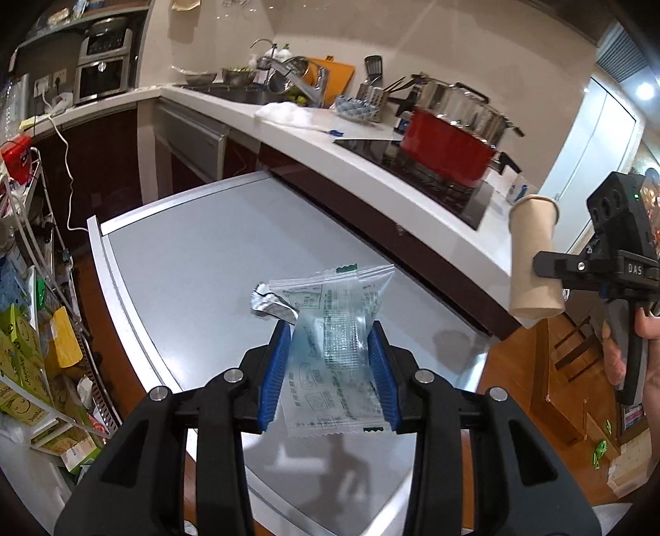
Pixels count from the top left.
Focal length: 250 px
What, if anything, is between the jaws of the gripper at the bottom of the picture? A clear plastic packet with printing on it is between the jaws.
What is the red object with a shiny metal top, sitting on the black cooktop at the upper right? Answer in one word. Pot
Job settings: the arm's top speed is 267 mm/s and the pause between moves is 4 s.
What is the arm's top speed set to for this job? 267 mm/s
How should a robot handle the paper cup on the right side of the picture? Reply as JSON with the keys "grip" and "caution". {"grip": "light pressure around the sides", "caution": "squeezing too hard could crush it"}
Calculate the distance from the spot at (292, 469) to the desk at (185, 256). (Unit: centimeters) 28.2cm
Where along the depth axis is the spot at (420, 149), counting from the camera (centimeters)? 41.9cm
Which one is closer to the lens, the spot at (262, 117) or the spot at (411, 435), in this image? The spot at (411, 435)
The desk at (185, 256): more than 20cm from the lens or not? Yes
